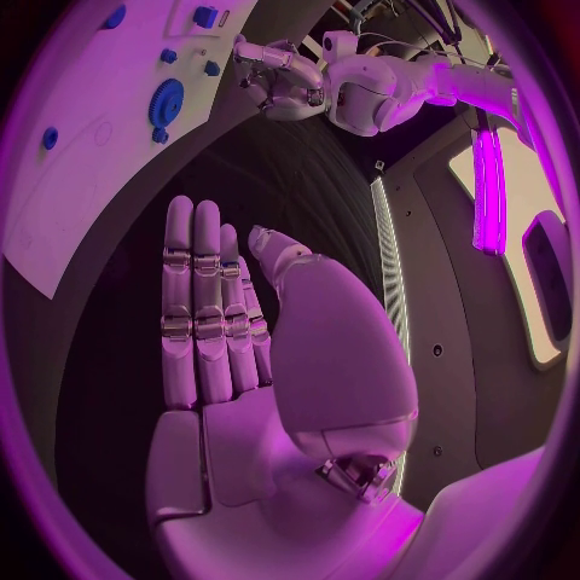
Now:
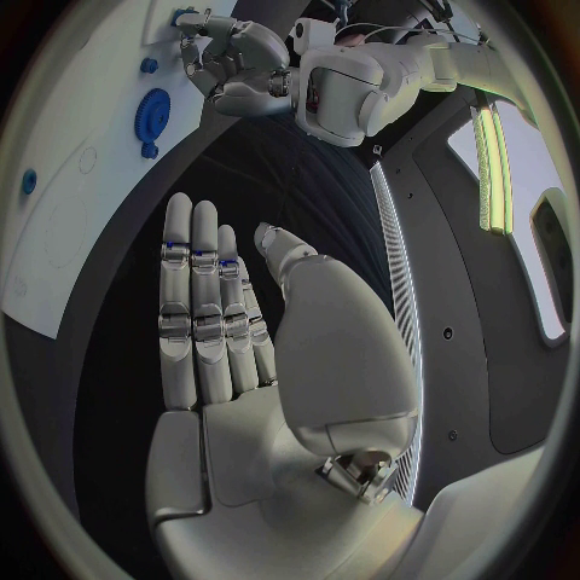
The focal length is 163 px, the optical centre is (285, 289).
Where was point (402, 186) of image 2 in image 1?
[402, 204]
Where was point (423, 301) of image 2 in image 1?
[414, 318]
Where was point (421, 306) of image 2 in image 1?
[412, 323]
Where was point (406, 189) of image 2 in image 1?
[405, 206]
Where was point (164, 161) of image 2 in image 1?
[173, 147]
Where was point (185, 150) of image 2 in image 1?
[193, 141]
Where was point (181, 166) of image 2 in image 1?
[188, 155]
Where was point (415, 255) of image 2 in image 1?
[409, 272]
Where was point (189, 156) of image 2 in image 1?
[196, 147]
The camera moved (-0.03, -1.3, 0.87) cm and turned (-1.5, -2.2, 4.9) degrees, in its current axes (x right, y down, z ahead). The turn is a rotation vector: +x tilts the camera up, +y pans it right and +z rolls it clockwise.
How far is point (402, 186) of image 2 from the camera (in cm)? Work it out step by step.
Same point in image 1: (402, 204)
Lens distortion: too large to triangulate
Depth by eye ≈ 175.9 cm
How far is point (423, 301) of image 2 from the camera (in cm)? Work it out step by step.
Same point in image 1: (414, 318)
Lens distortion: too large to triangulate
Depth by eye ≈ 116.5 cm
